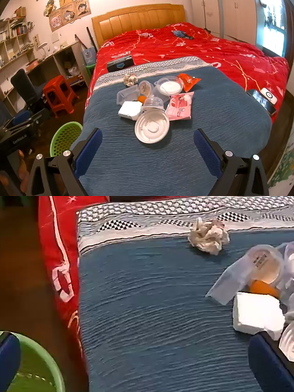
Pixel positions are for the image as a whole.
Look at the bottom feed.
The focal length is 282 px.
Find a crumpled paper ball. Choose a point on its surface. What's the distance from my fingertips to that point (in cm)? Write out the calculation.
Where the fingertips would meet: at (131, 328), depth ≈ 13.1 cm
Crumpled paper ball: at (208, 237), depth ≈ 45.1 cm
Ahead = object depth − fingertip depth = 45.1 − 13.1 = 32.0 cm
Right of the fingertips ≈ 12.7 cm
Down from the fingertips ≈ -6.3 cm
Total distance = √(ahead² + right² + down²) = √(32.0² + 12.7² + (-6.3)²) = 35.0 cm
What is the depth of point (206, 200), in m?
0.643
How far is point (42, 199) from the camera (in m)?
0.815
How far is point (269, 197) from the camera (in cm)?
68.2
